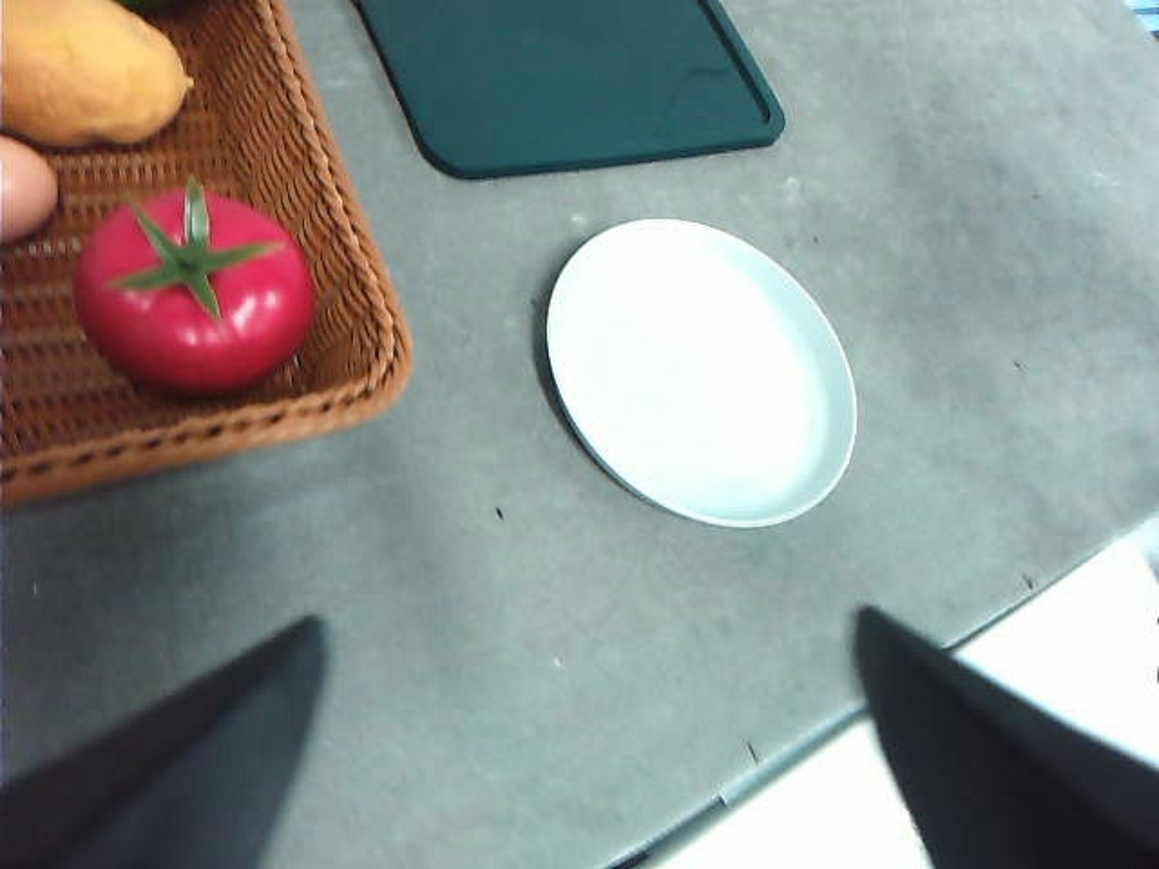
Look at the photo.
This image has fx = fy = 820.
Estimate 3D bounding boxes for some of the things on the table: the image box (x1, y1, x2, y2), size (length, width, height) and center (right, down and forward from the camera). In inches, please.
1. white oval plate: [547, 219, 857, 527]; [7.0, 7.0, 0.6]; [2.7, -1.5, 18.0] in

